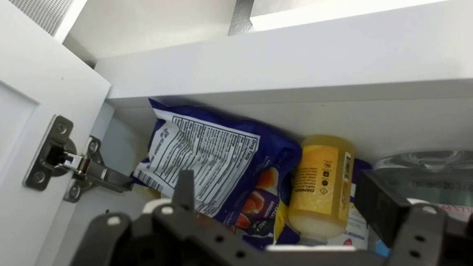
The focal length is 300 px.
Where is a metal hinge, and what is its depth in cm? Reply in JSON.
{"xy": [56, 161], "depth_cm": 26.2}
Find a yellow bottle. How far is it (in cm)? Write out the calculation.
Location: (319, 203)
Opposite edges: (314, 239), (328, 136)
Size in pixels = √((328 − 314)² + (239 − 136)²) = 104 px
Actual size ≈ 8.8 cm
Distance = focal length × actual size / size in pixels = 300 × 8.8 / 104 = 25.4 cm
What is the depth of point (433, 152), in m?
0.24
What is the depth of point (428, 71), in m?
0.17
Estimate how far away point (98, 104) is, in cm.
29.8
